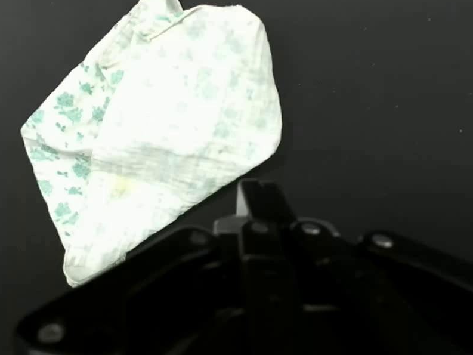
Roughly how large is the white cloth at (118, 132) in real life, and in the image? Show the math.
Actual size ≈ 22.8 cm
Endpoints: (39, 188), (264, 31)
Size in pixels = √((264 - 39)² + (188 - 31)²) = 274 px
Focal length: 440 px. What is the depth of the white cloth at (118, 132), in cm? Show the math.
Depth = focal length × actual size / size in pixels = 440 × 22.8 / 274 = 36.6 cm
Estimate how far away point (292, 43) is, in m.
0.363
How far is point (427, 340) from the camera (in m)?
0.076
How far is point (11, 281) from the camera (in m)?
0.406
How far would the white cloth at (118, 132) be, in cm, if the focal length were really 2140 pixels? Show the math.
Depth = focal length × actual size / size in pixels = 2140 × 22.8 / 274 = 178.1 cm
